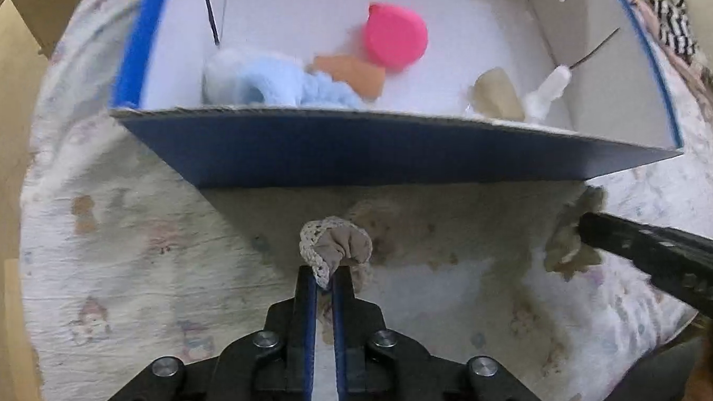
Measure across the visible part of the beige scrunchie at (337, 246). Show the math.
Physical span ≈ 2.4 cm
Opposite edges: (316, 220), (347, 266)
Apparent span = √((347 - 316)² + (266 - 220)²) = 55 px
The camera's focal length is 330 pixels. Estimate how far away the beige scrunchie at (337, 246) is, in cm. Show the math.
Distance from the camera = focal length × physical span / apparent span = 330 × 2.4 / 55 = 14.4 cm
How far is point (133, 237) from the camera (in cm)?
17.5
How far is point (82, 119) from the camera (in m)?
0.203
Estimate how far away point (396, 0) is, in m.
0.246
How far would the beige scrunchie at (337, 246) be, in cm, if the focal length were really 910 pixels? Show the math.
Distance from the camera = focal length × physical span / apparent span = 910 × 2.4 / 55 = 39.7 cm
